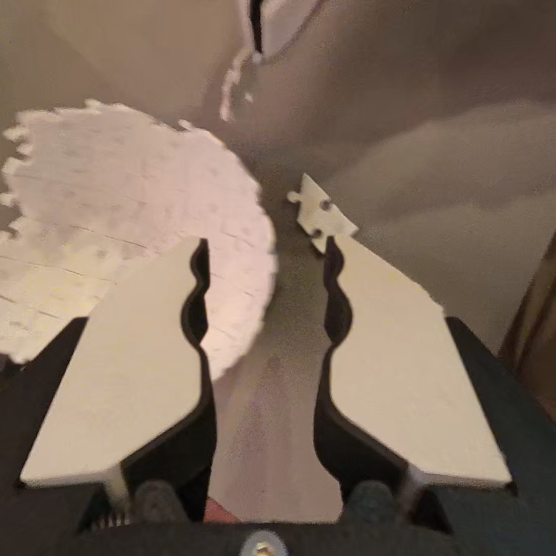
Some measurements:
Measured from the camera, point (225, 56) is 0.229 m away.
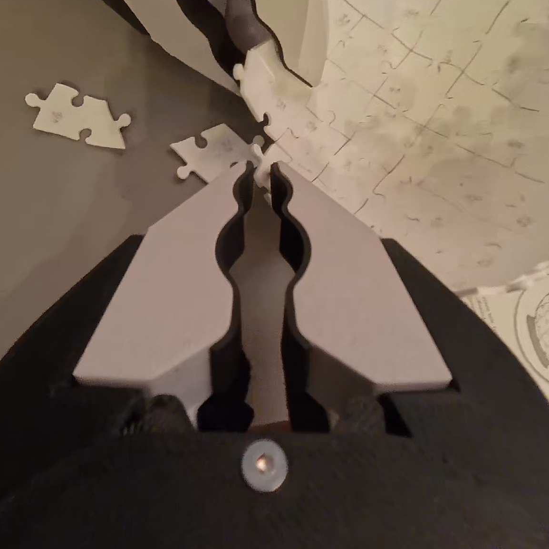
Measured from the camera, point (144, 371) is 0.069 m away.
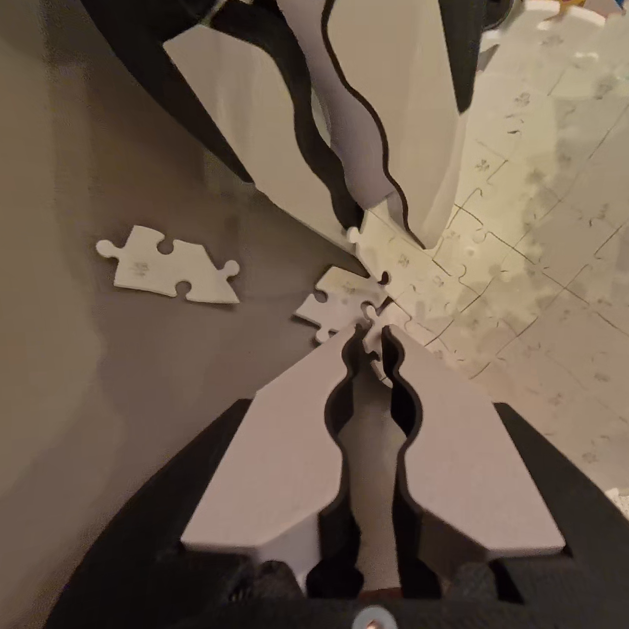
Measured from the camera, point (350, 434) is 0.147 m away.
